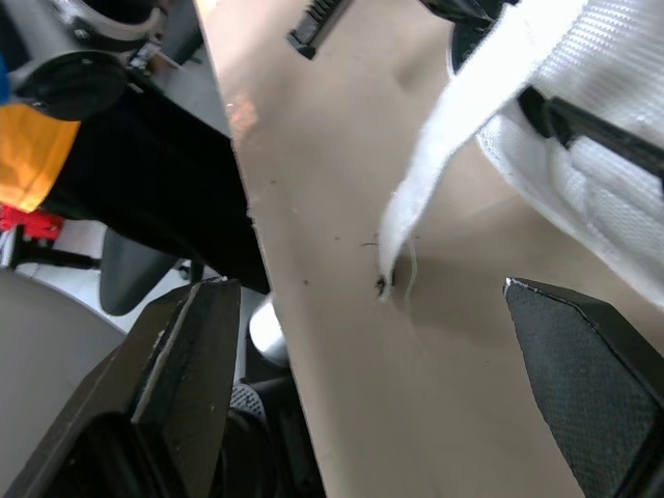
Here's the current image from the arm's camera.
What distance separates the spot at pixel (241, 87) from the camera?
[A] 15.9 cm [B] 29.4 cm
[B]
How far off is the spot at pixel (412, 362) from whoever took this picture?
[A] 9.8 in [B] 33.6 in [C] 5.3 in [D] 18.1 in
[C]
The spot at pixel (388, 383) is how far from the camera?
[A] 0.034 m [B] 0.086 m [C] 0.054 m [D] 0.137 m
[D]
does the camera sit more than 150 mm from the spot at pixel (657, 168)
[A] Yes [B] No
[B]
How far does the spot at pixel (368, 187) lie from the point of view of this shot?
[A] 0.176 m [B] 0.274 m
[A]
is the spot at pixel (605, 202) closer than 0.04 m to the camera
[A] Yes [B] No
[B]
